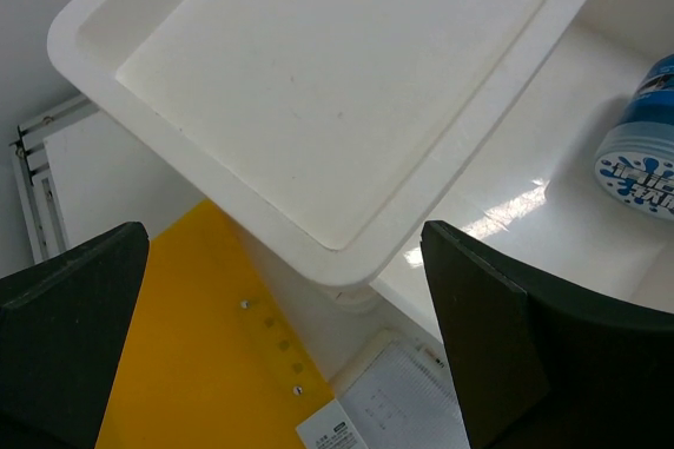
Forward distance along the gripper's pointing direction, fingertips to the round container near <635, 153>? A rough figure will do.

The round container near <635, 153>: 7 centimeters.

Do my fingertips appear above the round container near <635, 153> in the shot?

No.

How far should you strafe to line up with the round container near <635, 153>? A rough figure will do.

About 17 centimeters to the right.

